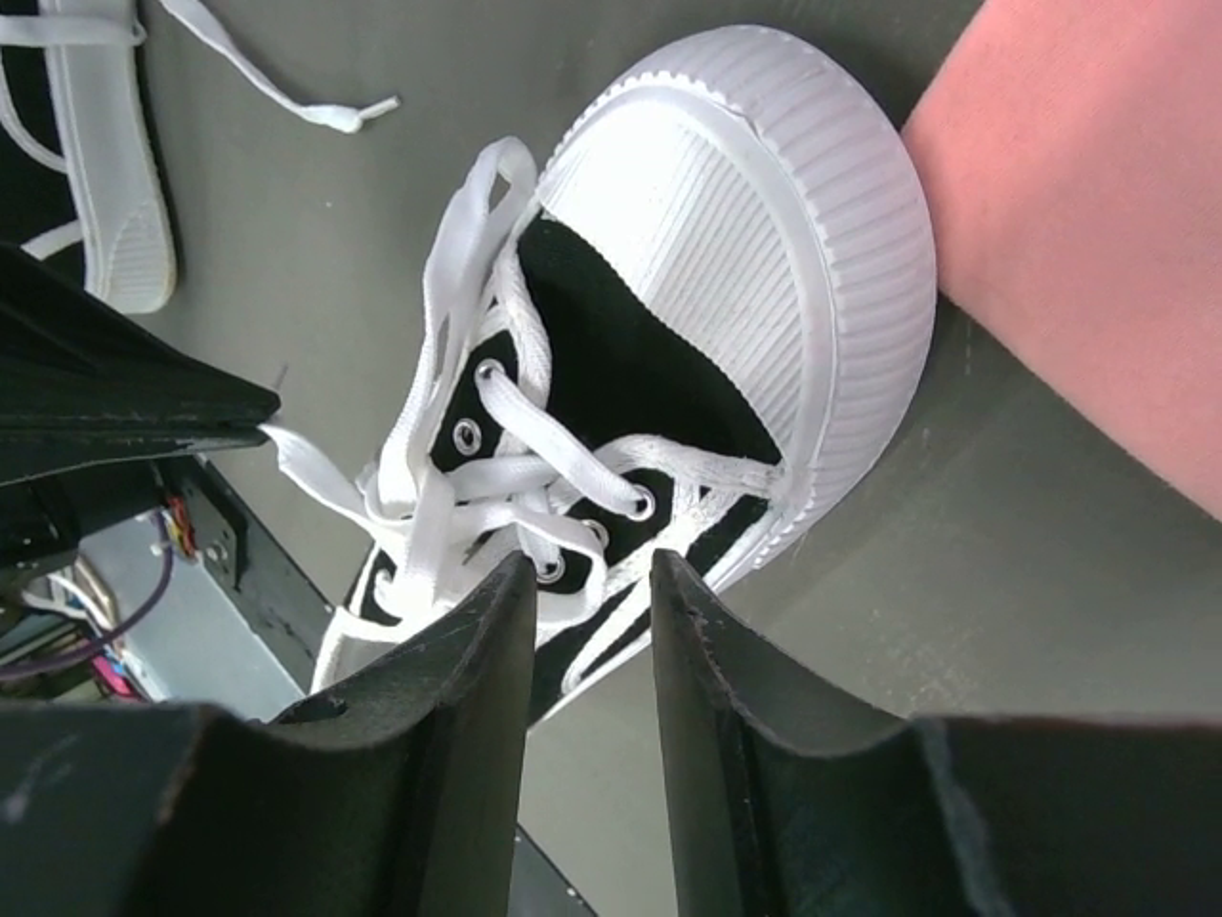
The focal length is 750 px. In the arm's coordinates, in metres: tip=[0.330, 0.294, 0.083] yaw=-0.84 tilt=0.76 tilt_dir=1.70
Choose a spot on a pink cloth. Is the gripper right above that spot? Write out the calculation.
Pink cloth: pixel (1062, 134)
Spot straight below the gripper: (654, 521)
Gap right in the picture: about 0.057 m
Gap up in the picture: about 0.080 m
Picture right, in the arm's axes = (cos(yaw), sin(yaw)) = (cos(-0.84), sin(-0.84)) = (0.667, -0.745)
Picture up, in the arm's axes = (-sin(yaw), cos(yaw)) = (0.745, 0.667)
Move = gap right * picture right + gap up * picture up = 0.057 * (0.667, -0.745) + 0.080 * (0.745, 0.667) = (0.098, 0.011) m
Goal = tip + move = (0.330, 0.294) + (0.098, 0.011) = (0.428, 0.305) m
Length of the move = sqrt(0.098^2 + 0.011^2) = 0.099 m
Lined up (within 0.02 m)? 0.099 >= 0.02, so no
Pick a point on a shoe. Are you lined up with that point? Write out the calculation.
Shoe: pixel (676, 335)
Spot straight below the gripper: (654, 521)
Gap right in the picture: about 0.000 m
Gap up in the picture: about 0.040 m
Picture right, in the arm's axes = (cos(yaw), sin(yaw)) = (cos(-0.84), sin(-0.84)) = (0.667, -0.745)
Picture up, in the arm's axes = (-sin(yaw), cos(yaw)) = (0.745, 0.667)
Move = gap right * picture right + gap up * picture up = 0.000 * (0.667, -0.745) + 0.040 * (0.745, 0.667) = (0.030, 0.027) m
Goal = tip + move = (0.330, 0.294) + (0.030, 0.027) = (0.360, 0.321) m
Length of the move = sqrt(0.030^2 + 0.027^2) = 0.040 m
Lined up (within 0.02 m)? 0.040 >= 0.02, so no
